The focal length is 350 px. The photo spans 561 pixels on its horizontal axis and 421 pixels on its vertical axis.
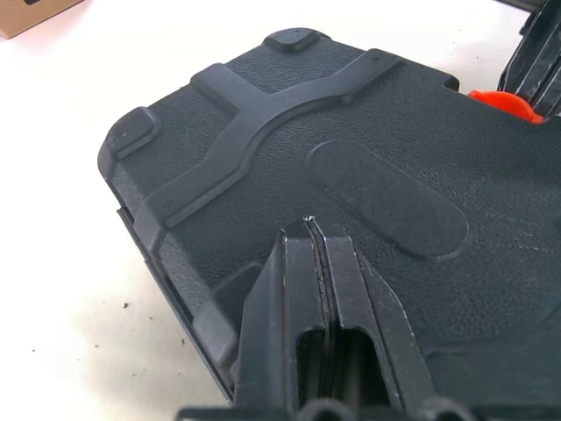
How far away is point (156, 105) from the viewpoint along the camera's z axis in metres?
0.18

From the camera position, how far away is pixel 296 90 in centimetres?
16.0

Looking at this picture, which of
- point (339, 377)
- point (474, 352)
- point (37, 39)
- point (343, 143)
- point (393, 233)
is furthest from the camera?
point (37, 39)

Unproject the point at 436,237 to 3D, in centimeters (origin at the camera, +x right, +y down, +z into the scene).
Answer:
(5.0, 0.8, 10.9)

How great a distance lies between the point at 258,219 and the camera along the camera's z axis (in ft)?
0.40

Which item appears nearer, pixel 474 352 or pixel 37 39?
pixel 474 352

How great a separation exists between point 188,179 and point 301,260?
80 mm

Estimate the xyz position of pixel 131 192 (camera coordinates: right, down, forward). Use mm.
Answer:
(-64, -8, 150)

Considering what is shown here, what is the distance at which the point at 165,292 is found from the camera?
0.475 feet

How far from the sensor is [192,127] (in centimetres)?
16.1

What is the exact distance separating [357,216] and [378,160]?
2.7 centimetres

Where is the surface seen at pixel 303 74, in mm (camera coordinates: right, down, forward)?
(12, -69, 173)

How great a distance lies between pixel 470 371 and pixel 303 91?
0.410 ft

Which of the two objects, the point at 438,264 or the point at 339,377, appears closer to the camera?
the point at 339,377

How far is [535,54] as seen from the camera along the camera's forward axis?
13.3cm

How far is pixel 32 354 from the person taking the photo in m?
0.16

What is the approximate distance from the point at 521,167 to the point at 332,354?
0.11 m

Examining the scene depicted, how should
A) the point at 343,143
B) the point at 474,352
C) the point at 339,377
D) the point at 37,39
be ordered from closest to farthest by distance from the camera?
1. the point at 339,377
2. the point at 474,352
3. the point at 343,143
4. the point at 37,39

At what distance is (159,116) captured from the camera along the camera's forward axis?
171 mm

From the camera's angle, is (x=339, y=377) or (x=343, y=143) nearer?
(x=339, y=377)

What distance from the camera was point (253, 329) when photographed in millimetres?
63

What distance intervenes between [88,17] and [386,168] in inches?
14.32

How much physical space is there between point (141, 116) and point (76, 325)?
0.10m
